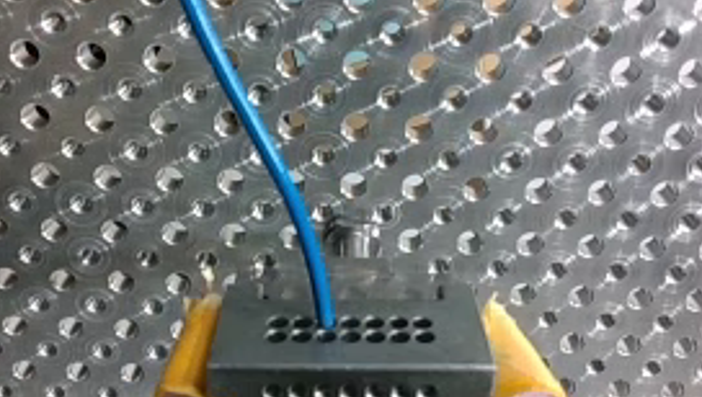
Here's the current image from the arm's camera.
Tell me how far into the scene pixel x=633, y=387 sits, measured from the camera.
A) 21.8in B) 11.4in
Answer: B
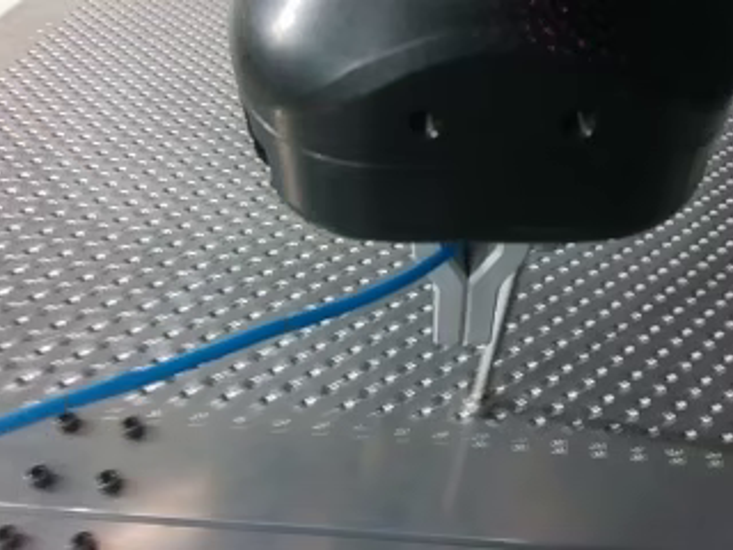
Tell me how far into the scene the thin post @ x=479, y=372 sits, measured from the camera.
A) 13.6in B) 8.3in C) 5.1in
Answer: A
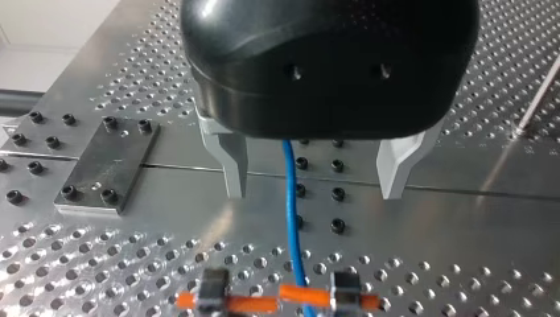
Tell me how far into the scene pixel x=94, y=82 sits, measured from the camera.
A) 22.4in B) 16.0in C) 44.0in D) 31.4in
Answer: B
